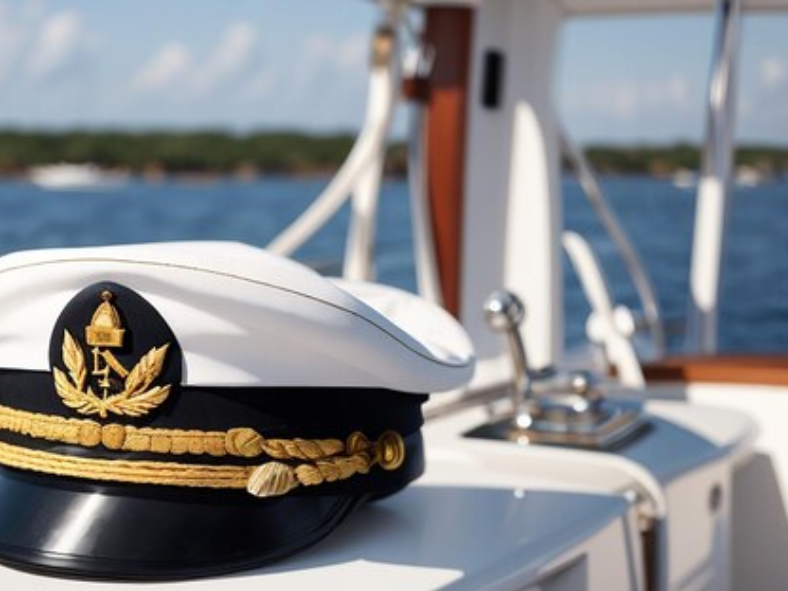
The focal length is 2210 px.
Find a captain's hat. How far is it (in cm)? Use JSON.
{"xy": [184, 406], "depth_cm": 112.8}
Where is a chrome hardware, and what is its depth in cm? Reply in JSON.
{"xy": [554, 396], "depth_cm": 150.1}
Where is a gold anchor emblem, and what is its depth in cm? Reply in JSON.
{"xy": [107, 368], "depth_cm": 112.3}
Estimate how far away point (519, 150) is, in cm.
194.8
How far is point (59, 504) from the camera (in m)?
1.136
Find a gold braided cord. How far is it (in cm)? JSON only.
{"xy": [194, 474], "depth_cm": 111.8}
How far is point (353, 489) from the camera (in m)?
1.165
